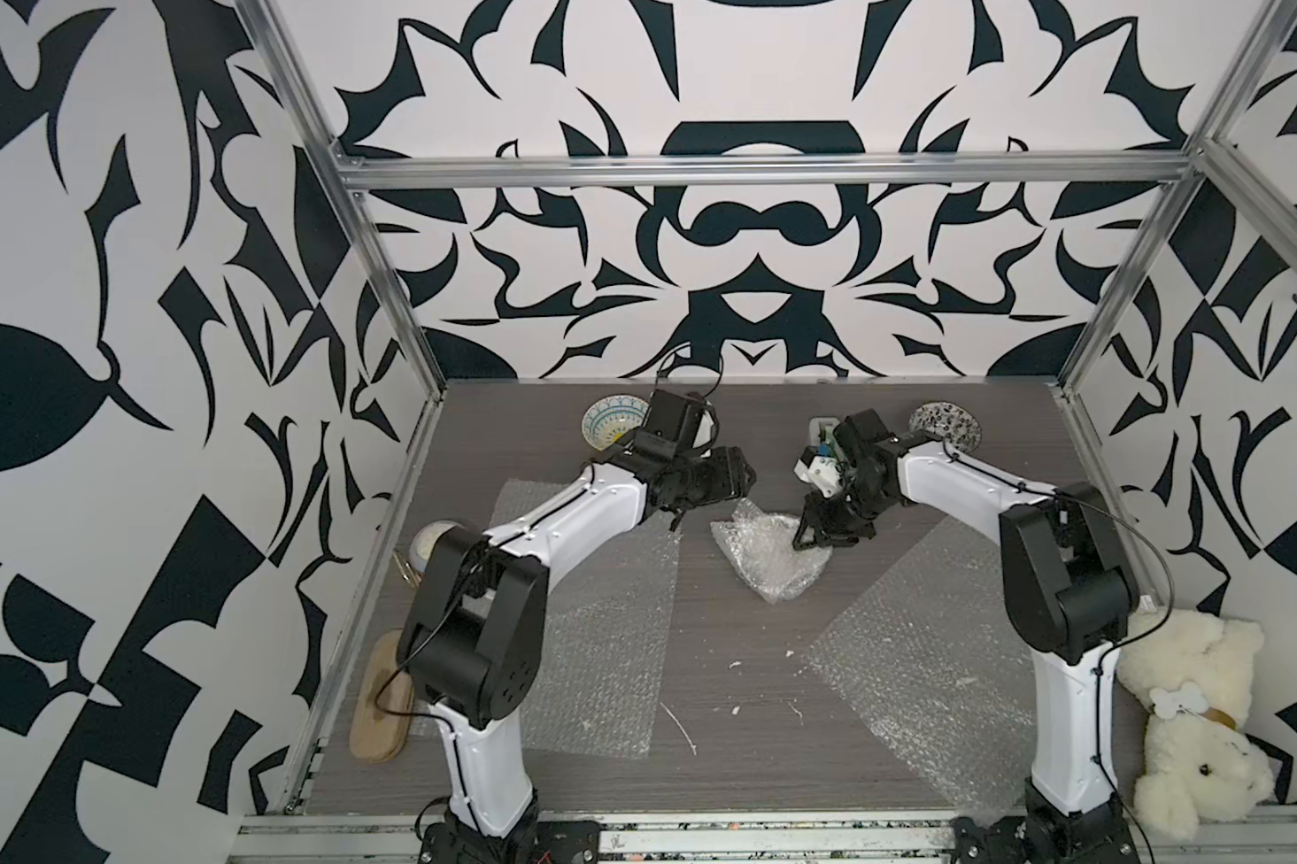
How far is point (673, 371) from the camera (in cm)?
125.8
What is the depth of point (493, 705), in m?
0.490
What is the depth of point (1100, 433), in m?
1.200
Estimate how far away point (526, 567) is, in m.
0.505
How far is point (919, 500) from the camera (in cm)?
72.6
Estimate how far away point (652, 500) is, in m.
0.695
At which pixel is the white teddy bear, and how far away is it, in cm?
(1165, 659), 83.1 cm
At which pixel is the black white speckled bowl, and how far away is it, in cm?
(950, 421), 113.3 cm
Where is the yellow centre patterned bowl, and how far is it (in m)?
(606, 420), 1.133 m
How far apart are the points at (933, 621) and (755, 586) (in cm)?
25.5
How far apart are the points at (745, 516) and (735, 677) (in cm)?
21.7
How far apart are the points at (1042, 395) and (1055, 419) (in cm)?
5.4
